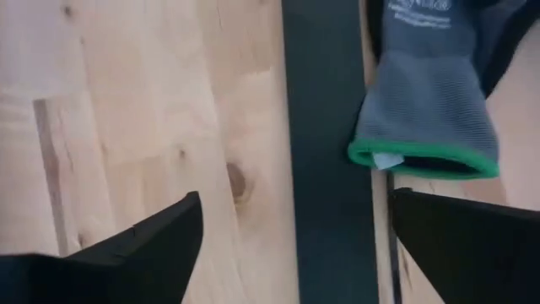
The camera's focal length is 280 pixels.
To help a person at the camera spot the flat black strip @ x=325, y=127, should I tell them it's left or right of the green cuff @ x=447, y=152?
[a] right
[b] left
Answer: b
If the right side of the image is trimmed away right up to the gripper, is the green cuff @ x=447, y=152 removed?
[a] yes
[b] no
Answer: a
